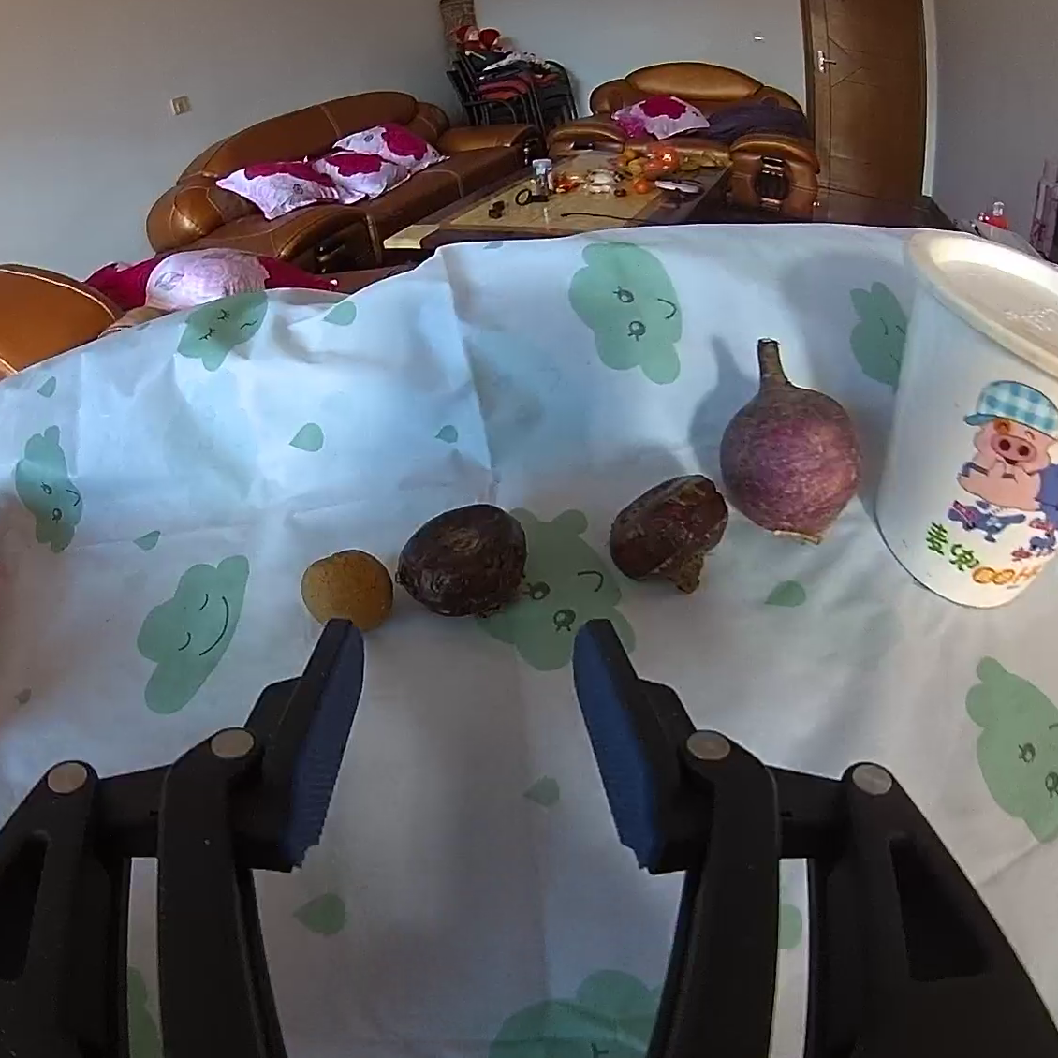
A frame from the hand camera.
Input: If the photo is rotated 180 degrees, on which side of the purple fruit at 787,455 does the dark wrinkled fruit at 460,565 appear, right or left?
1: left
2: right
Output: 2: right
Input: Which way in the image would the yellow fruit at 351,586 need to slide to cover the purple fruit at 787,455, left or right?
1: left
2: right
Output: 2: right
